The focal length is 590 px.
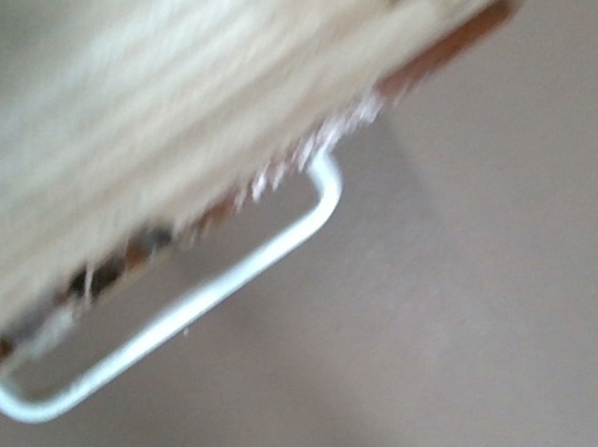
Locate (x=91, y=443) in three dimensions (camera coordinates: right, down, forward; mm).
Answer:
(-144, 153, 397)

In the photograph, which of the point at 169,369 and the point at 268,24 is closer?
the point at 268,24

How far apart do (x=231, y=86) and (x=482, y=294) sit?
26.2 centimetres

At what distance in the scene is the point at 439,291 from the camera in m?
0.421

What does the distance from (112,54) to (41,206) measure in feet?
0.231

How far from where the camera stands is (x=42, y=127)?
0.245m

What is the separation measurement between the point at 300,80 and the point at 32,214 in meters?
0.126

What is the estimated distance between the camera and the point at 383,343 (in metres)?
0.421

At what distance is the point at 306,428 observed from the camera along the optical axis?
0.422 m

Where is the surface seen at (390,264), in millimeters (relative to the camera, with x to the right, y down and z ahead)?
(65, 29, 412)

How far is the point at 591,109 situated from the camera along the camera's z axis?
416 millimetres

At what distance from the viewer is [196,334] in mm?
397

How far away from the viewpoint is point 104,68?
246mm

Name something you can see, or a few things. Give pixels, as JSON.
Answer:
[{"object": "handle", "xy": [172, 327]}]

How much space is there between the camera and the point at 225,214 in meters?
0.201

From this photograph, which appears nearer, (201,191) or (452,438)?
(201,191)

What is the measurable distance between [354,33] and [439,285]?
0.228m

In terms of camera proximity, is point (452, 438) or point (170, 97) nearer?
point (170, 97)
